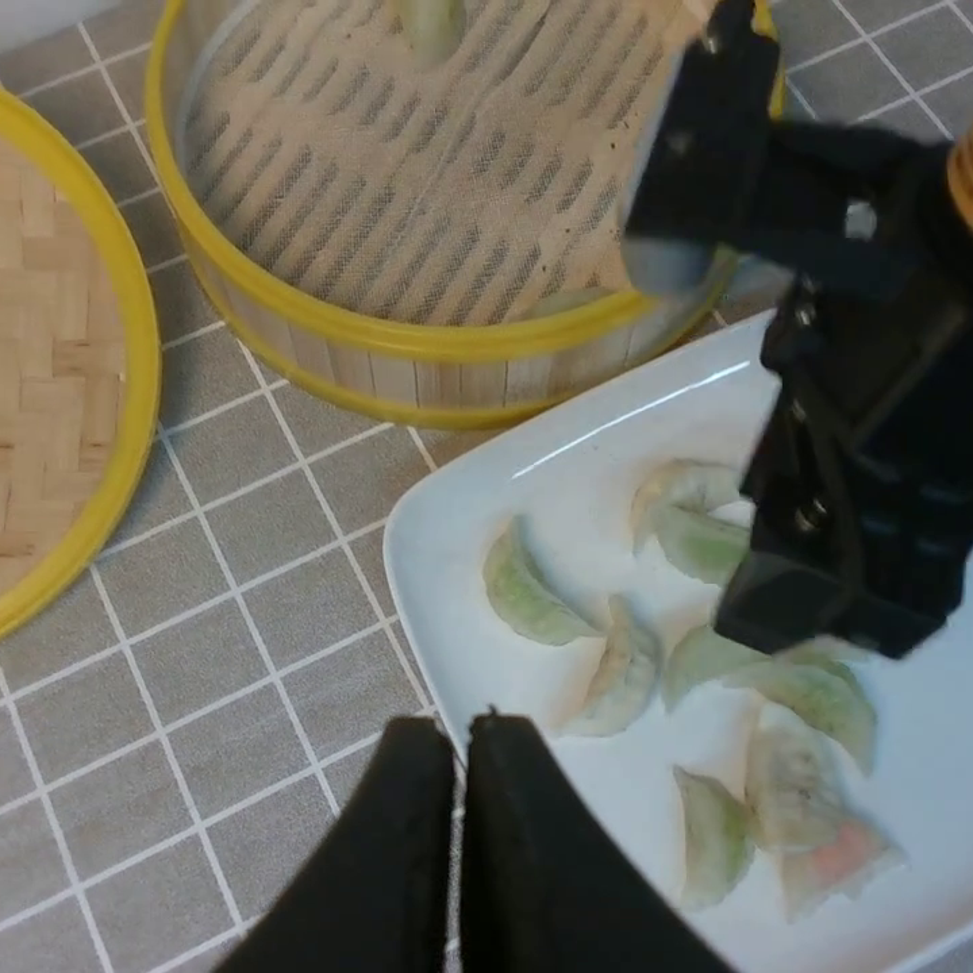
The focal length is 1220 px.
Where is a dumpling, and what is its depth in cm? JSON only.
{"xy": [530, 610], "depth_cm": 45.4}
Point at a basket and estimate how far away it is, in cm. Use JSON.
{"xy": [410, 373], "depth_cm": 46.7}
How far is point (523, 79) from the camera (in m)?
0.54
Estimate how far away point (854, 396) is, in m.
0.29
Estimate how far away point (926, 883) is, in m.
0.43
